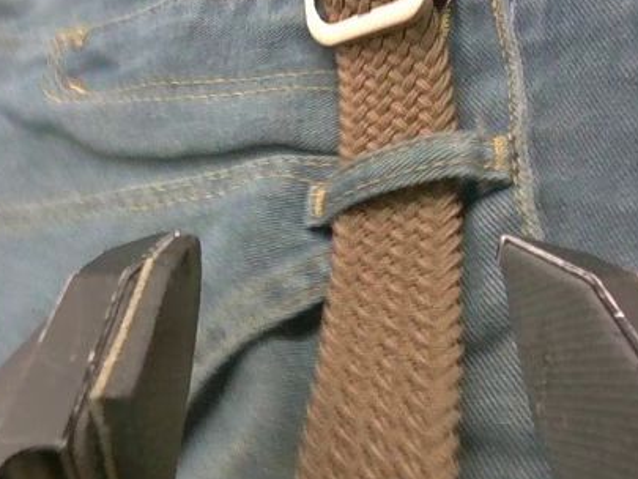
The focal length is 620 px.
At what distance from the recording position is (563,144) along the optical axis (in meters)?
0.131

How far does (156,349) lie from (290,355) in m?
0.061

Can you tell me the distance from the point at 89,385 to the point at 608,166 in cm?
10.8

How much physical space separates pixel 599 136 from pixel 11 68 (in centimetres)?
20.5

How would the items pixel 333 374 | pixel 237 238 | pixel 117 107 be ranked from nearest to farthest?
pixel 333 374, pixel 237 238, pixel 117 107

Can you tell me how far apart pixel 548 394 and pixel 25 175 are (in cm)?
18.2

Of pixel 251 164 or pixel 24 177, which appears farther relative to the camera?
pixel 24 177

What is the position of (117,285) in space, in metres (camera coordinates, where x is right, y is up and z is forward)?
(-0.024, -0.005, 0.073)

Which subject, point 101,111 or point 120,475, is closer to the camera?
point 120,475

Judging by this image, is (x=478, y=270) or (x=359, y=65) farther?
(x=359, y=65)

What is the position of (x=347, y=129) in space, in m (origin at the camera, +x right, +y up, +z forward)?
(0.007, 0.026, 0.148)

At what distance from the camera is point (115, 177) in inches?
7.26

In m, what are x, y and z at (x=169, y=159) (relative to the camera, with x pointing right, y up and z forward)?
(-0.043, 0.023, 0.176)

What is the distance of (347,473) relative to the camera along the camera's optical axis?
111 mm

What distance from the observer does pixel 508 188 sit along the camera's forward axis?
12.9 cm

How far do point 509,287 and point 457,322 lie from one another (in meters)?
0.012

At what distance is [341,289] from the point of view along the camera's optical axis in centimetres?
13.1

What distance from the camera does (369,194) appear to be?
0.135 metres

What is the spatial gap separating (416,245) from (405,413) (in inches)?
1.44

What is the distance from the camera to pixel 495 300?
117 mm

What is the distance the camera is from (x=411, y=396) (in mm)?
108

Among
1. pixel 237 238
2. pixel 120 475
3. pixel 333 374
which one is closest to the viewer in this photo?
pixel 120 475

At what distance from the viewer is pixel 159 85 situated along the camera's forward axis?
0.606 ft
